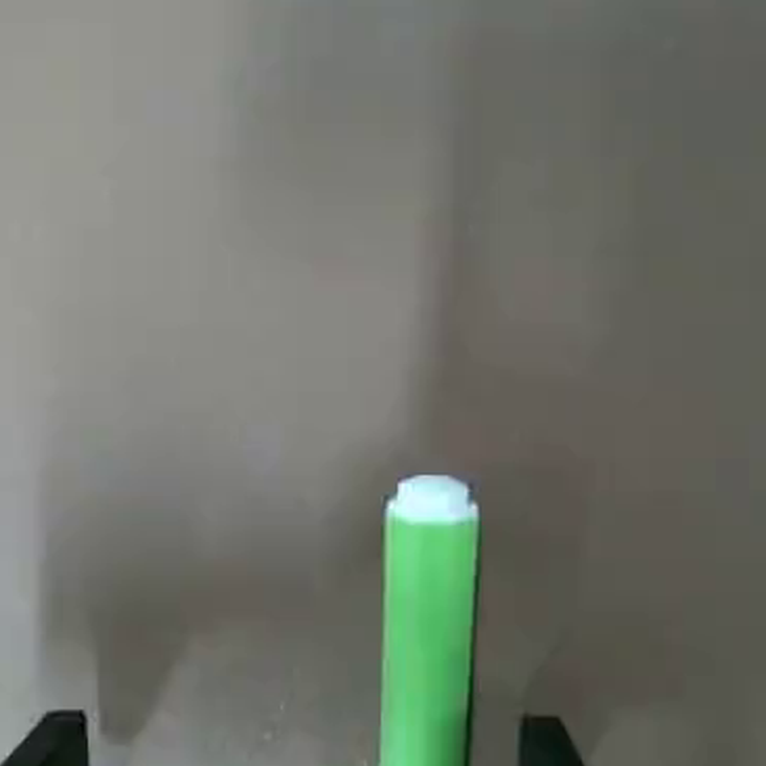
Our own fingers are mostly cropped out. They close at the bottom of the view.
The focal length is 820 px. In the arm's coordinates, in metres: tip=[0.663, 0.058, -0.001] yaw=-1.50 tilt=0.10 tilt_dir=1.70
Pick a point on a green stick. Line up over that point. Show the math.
Green stick: pixel (427, 712)
Spot straight below the gripper: (308, 733)
Error right in the picture ≈ 0.023 m
Error up in the picture ≈ 0.007 m
Picture right, in the arm's axes = (cos(yaw), sin(yaw)) = (cos(-1.50), sin(-1.50)) = (0.071, -0.997)
Picture up, in the arm's axes = (-sin(yaw), cos(yaw)) = (0.997, 0.071)
Move = error right · picture right + error up · picture up = 0.023 · (0.071, -0.997) + 0.007 · (0.997, 0.071) = (0.009, -0.022) m
Target = tip + move = (0.663, 0.058) + (0.009, -0.022) = (0.672, 0.036) m
Length of the move = √(0.009² + (-0.022)²) = 0.024 m
Lined up before the move (within 0.02 m)? 0.024 ≥ 0.02, so no
